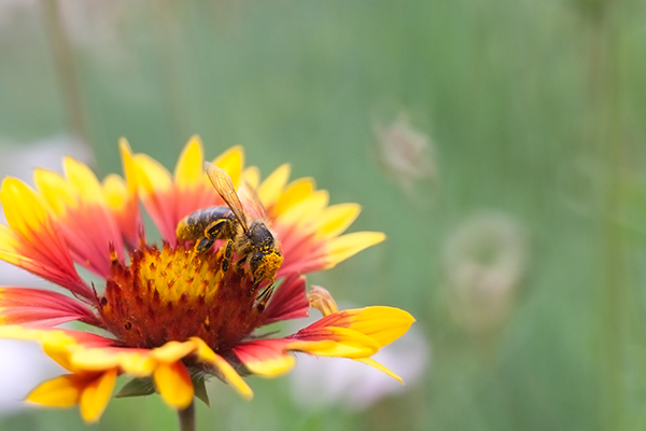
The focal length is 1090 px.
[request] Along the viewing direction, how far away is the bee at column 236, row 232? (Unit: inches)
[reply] 5.6 inches
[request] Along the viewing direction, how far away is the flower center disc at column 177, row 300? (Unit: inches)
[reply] 5.4 inches
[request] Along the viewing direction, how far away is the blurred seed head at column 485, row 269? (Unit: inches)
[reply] 7.8 inches
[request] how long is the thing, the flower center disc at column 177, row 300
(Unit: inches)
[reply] 0.8 inches
